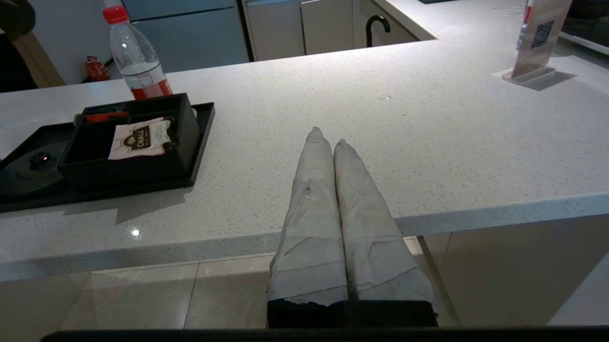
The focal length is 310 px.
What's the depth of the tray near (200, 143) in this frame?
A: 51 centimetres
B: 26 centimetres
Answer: A
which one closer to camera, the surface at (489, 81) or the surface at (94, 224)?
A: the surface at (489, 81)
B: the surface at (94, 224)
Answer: B
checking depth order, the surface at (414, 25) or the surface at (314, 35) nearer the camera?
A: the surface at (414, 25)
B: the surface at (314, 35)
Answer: A
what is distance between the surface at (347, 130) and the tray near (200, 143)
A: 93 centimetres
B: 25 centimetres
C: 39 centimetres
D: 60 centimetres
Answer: B
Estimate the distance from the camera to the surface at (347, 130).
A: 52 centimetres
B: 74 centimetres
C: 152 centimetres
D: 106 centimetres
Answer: A
